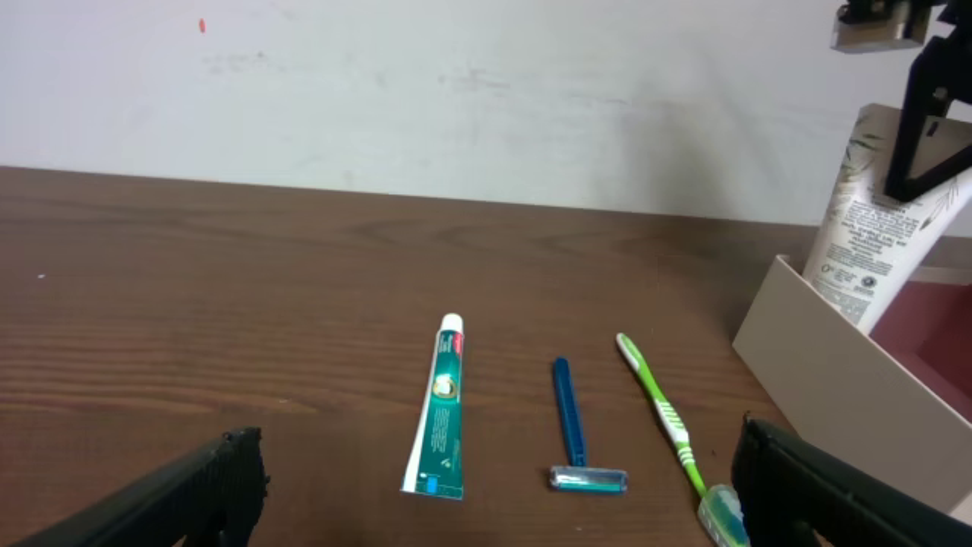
Is the tube seen at (x=878, y=234) positioned to the left or right of the gripper in this frame?

right

Would the gripper have to move left or right to meet the green toothbrush seen at (x=720, y=511)?

right

Robot, how far up or down in your own frame do you need to shift to line up with the green toothbrush seen at (x=720, y=511)? Report lengths in cm.

15.9 down

